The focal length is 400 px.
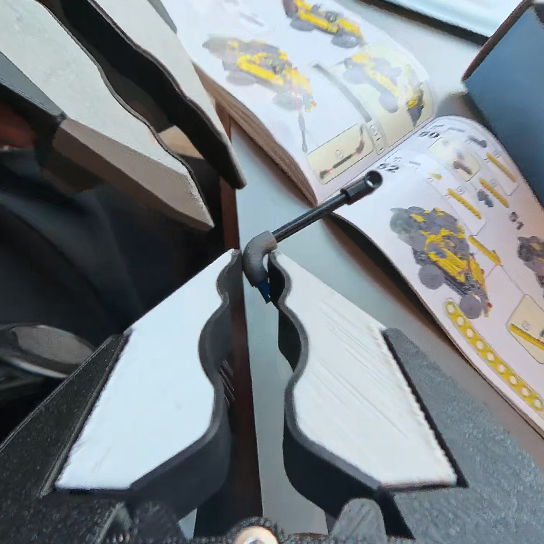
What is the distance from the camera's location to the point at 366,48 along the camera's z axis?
0.262 meters

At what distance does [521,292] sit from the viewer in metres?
0.234

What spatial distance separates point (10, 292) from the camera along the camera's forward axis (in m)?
0.128

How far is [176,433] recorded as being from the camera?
0.069m

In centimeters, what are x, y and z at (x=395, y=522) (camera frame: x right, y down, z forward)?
(1.9, 3.8, 5.9)

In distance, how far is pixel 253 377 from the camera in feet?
0.546

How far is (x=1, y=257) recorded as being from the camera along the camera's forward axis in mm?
134

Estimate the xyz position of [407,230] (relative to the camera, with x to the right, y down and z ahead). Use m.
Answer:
(0.070, -0.020, 0.212)

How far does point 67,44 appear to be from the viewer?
0.132m

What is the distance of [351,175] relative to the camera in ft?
0.748

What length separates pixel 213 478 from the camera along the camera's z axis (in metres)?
0.070

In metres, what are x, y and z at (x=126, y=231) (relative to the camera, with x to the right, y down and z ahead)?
(-0.069, -0.018, 0.187)

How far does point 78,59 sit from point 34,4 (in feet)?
0.063

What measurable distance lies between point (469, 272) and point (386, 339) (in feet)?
0.493
